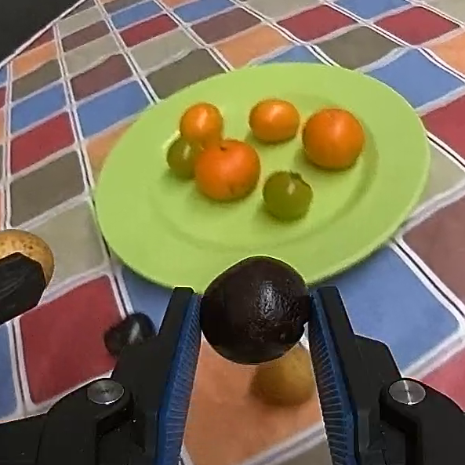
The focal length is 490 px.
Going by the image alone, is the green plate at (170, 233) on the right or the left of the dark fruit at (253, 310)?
left
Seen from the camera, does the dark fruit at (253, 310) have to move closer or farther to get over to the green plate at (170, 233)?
farther
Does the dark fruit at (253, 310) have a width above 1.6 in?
Nope
